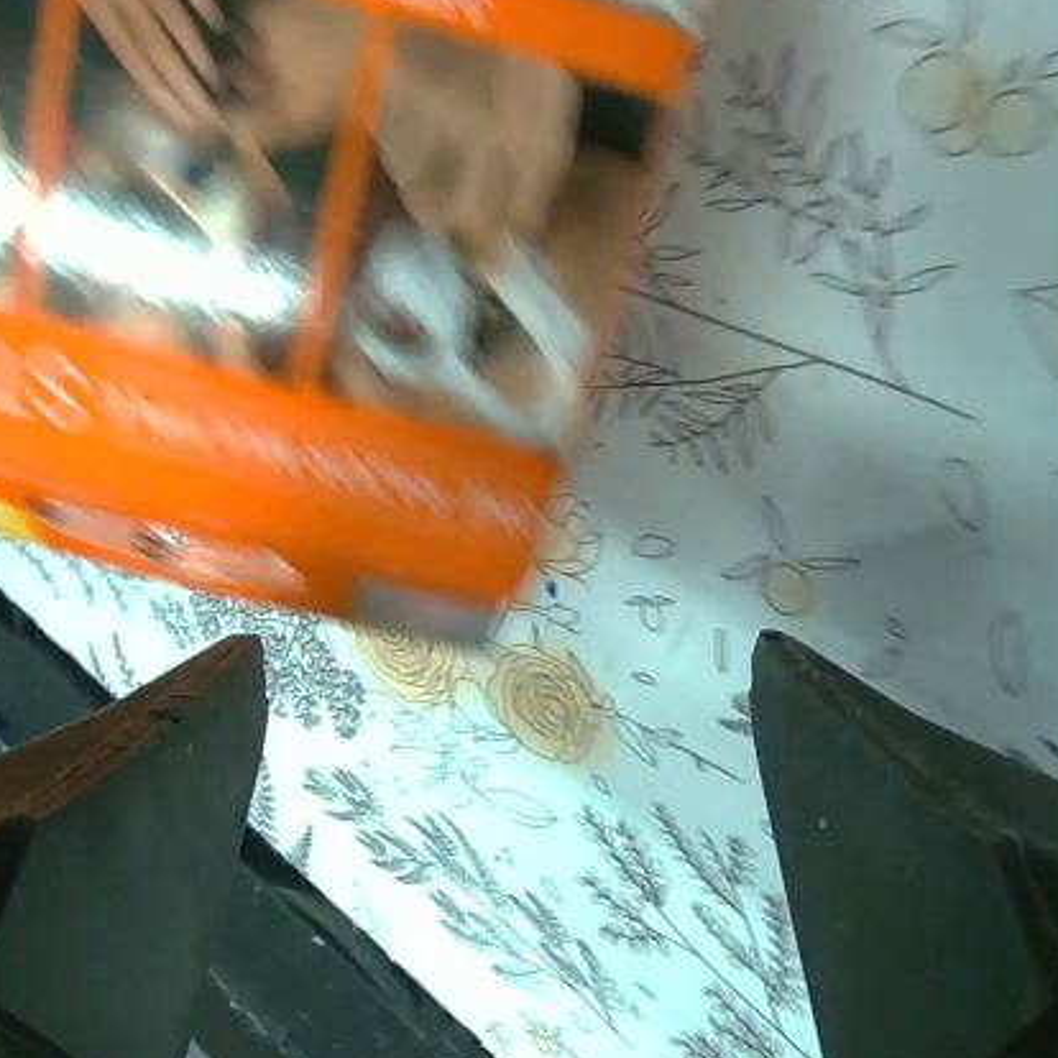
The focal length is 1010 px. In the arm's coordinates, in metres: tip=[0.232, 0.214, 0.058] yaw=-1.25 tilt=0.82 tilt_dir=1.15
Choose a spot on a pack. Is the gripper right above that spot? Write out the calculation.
Pack: pixel (185, 238)
Going straight down, the gripper lands at: (660, 569)
Error right in the picture ~ -0.012 m
Error up in the picture ~ 0.062 m
Picture right, in the arm's axes = (cos(yaw), sin(yaw)) = (cos(-1.25), sin(-1.25)) = (0.315, -0.949)
Picture up, in the arm's axes = (-sin(yaw), cos(yaw)) = (0.949, 0.315)
Move = error right * picture right + error up * picture up = -0.012 * (0.315, -0.949) + 0.062 * (0.949, 0.315) = (0.055, 0.031) m
New position = tip + move = (0.232, 0.214) + (0.055, 0.031) = (0.287, 0.245) m
Length of the move = sqrt(0.055**2 + 0.031**2) = 0.063 m
Lined up (within 0.02 m)? 0.063 >= 0.02, so no
